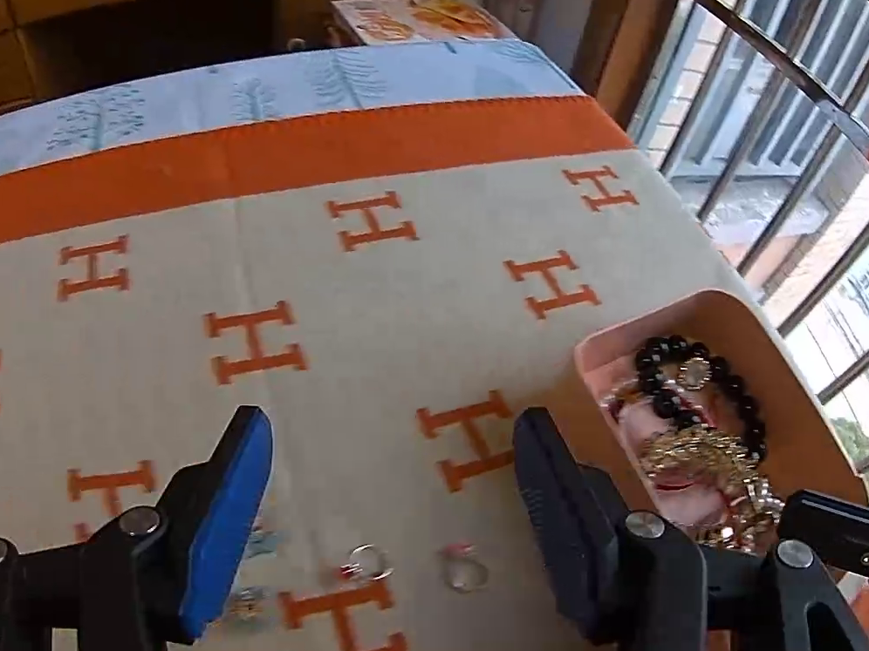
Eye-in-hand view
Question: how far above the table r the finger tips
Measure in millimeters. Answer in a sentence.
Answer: The drop is 114 mm.

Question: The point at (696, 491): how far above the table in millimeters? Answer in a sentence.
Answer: Its height is 16 mm.

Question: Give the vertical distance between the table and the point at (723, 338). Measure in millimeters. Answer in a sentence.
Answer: It's 22 mm up.

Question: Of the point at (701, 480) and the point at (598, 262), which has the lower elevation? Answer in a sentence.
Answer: The point at (598, 262) is lower.

